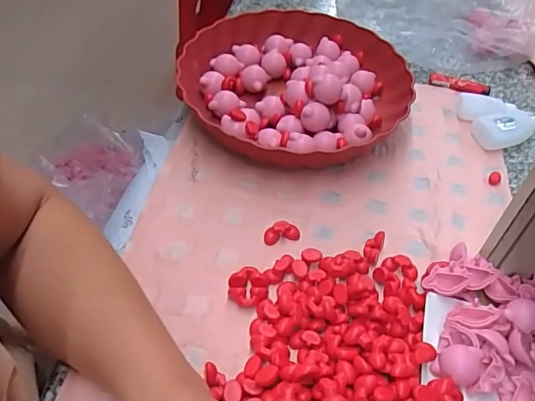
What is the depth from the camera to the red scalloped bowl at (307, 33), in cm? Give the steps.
Opposite edges: (179, 88), (414, 88)
Actual size across the view ~ 25.7 cm
Size in the image = 414 - 179 = 235 px
Focal length ~ 470 px
Depth = focal length * actual size / size in the image = 470 * 25.7 / 235 = 51.4 cm
